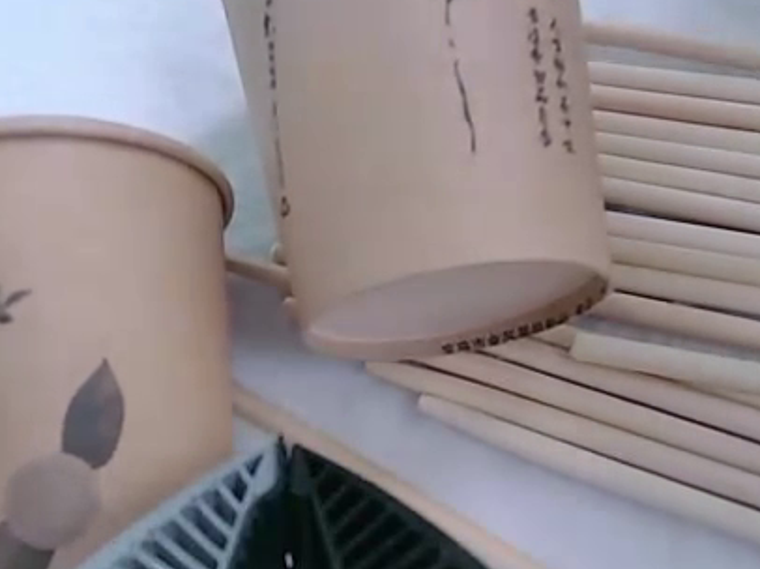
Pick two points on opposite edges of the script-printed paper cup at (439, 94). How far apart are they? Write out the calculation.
Actual span: about 5.2 cm
Edges: (252, 111), (585, 81)
Span in pixels = sqrt((585 - 252)^2 + (111 - 81)^2) = 334 px
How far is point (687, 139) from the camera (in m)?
0.170
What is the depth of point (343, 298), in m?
0.123
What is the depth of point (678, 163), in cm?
16.9
